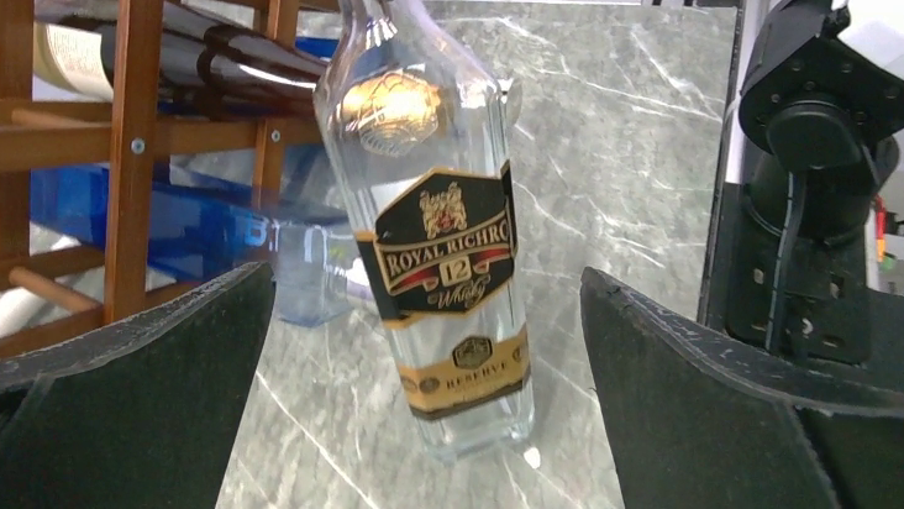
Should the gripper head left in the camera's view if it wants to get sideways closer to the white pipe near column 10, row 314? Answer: Yes
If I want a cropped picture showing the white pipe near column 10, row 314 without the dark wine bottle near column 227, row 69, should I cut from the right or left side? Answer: Right
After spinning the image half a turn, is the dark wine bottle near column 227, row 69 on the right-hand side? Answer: Yes
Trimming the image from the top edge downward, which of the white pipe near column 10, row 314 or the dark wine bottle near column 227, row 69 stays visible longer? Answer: The white pipe
